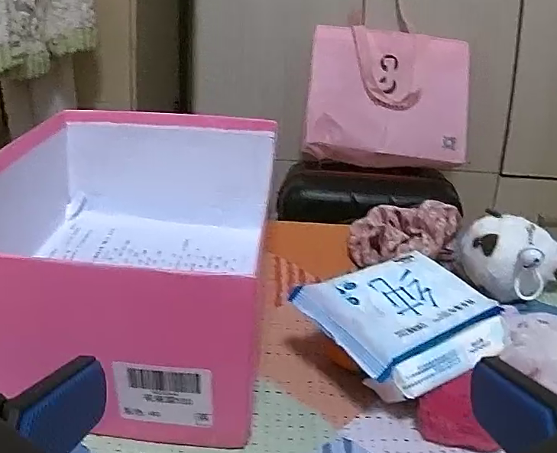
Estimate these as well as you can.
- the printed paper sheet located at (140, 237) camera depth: 0.51 meters
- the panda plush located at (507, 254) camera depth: 0.42 meters
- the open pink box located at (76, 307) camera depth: 0.26 meters
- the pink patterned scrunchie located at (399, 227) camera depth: 0.51 meters
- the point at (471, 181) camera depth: 1.26 meters
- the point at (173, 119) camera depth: 0.51 meters
